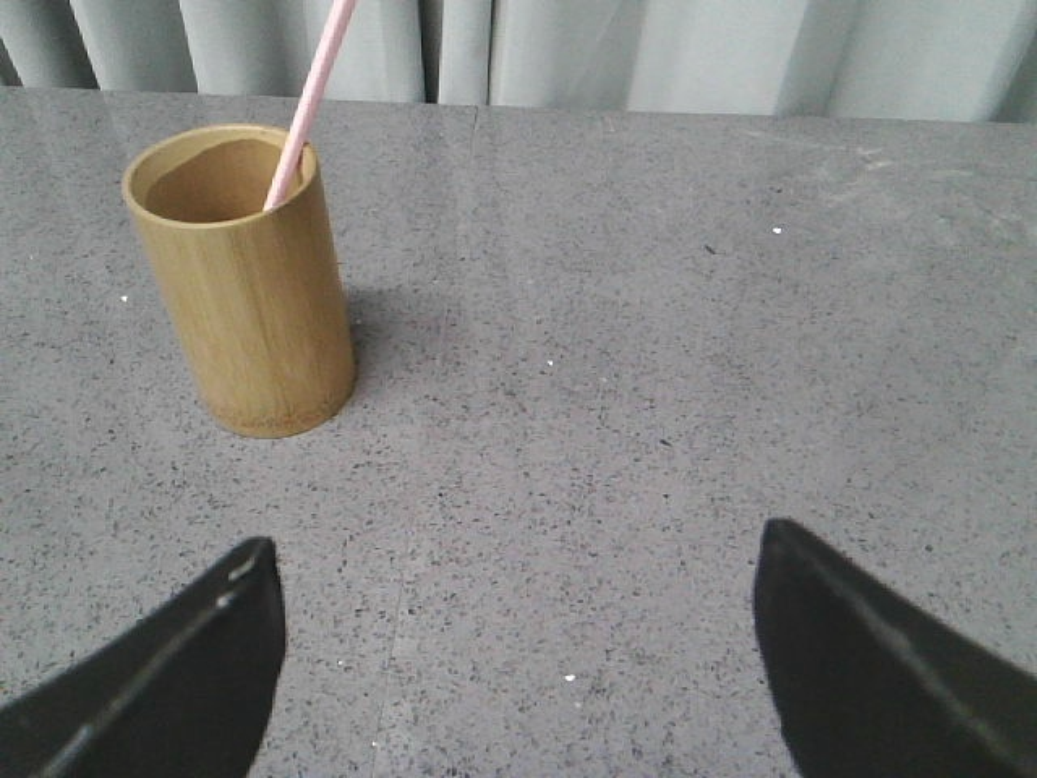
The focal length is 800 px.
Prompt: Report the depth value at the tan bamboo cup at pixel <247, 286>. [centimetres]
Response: 32.9 cm

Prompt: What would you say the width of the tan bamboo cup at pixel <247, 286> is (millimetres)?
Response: 75 mm

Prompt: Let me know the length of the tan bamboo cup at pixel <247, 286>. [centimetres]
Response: 14.7 cm

